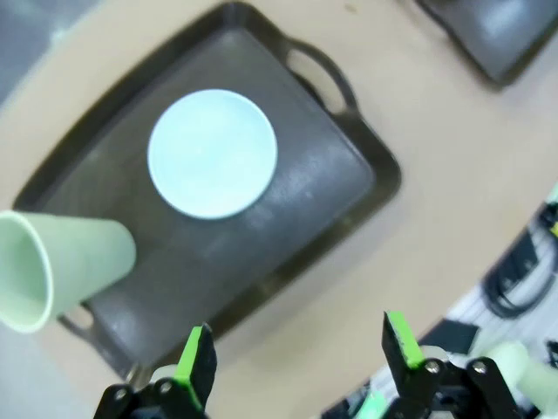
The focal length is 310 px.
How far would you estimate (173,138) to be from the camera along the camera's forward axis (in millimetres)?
268

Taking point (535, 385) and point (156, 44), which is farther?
point (535, 385)

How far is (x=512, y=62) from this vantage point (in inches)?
12.54

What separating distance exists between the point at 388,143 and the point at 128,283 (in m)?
0.327

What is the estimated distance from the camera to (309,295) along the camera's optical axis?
33.3 cm

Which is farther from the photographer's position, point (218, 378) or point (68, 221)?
point (218, 378)

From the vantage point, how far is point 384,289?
33.6cm

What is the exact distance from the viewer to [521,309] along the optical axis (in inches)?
19.49

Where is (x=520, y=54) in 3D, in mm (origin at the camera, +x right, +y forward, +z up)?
(347, 318, 254)

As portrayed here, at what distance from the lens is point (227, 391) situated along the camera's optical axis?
0.338 m

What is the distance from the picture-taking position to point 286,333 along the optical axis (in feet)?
1.101

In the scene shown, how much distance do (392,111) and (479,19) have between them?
8.84 inches

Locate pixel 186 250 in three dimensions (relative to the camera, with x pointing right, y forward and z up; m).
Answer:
(-0.104, 0.321, -0.024)

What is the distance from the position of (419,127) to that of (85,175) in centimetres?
38.8

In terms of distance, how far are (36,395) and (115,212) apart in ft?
1.120

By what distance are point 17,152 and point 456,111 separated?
1.873 ft

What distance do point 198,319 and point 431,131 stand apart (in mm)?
338

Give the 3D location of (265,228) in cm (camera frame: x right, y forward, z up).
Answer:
(-1.9, 32.2, -0.1)

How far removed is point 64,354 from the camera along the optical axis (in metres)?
0.325

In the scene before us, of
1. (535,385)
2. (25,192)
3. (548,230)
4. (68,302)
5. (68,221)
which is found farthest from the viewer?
(548,230)

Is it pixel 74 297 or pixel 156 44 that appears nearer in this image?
pixel 74 297

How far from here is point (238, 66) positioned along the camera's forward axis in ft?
1.023

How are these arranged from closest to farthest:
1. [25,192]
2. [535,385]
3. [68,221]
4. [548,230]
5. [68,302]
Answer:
[68,302]
[68,221]
[25,192]
[535,385]
[548,230]
